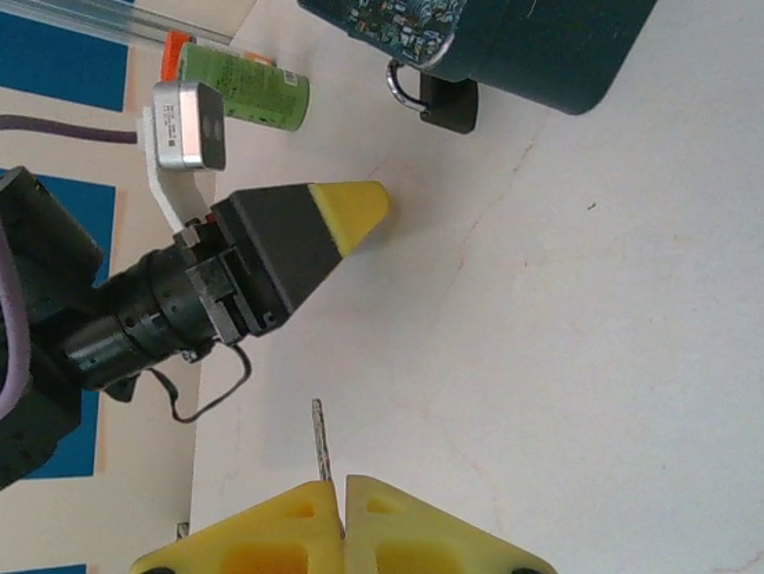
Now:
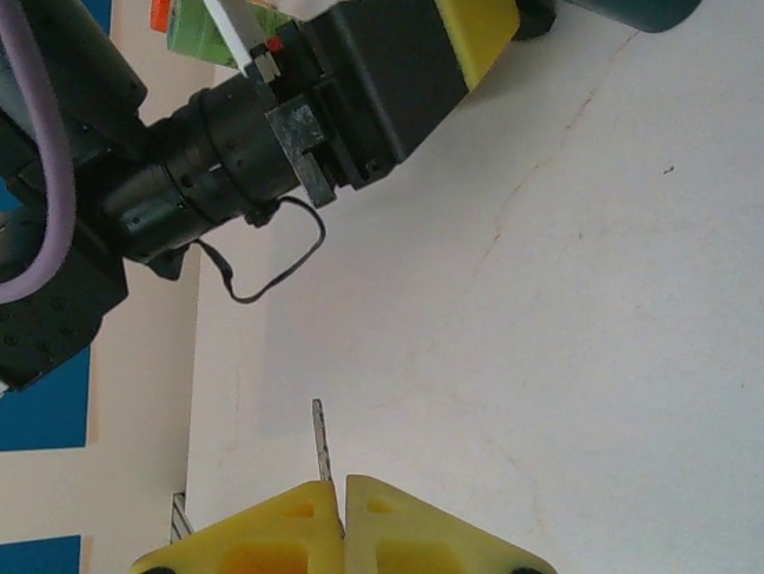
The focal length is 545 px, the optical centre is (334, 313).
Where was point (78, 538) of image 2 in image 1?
[83, 568]
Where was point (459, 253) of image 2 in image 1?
[430, 282]
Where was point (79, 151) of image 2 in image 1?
moved
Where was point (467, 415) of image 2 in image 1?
[438, 428]
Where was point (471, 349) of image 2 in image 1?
[441, 367]
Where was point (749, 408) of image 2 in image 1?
[657, 407]
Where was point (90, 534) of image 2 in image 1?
[96, 563]
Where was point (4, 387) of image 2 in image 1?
moved
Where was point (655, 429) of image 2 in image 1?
[588, 430]
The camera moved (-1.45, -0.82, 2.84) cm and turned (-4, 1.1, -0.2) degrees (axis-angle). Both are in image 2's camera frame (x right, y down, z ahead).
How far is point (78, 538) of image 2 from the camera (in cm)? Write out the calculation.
Same point in image 1: (83, 568)
Lens distortion: small
With the camera's turn undone = (83, 568) rotated by (4, -1.1, 0.2) degrees = (77, 524)
Disparity in y = 524 - 538 = -14 px
Pixels from centre = 524 - 313 = 211 px
Depth = (focal length × move down - pixels from centre × move ahead) / disparity = (545 × (-0.82) - 211 × 2.84) / (-14) = (-446.9 - 599.24) / (-14) = -1046.14 / (-14) = 74.7 cm
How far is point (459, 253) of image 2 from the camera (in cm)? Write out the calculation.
Same point in image 1: (430, 282)
Lens distortion: small
With the camera's turn undone = (430, 282) rotated by (4, -1.1, 0.2) degrees = (420, 244)
Disparity in x = 420 - 459 = -39 px
Pixels from centre = 420 - 334 = 86 px
Depth = (focal length × move right - pixels from centre × move ahead) / disparity = (545 × (-1.45) - 86 × 2.84) / (-39) = (-790.25 - 244.24) / (-39) = -1034.49 / (-39) = 26.5 cm
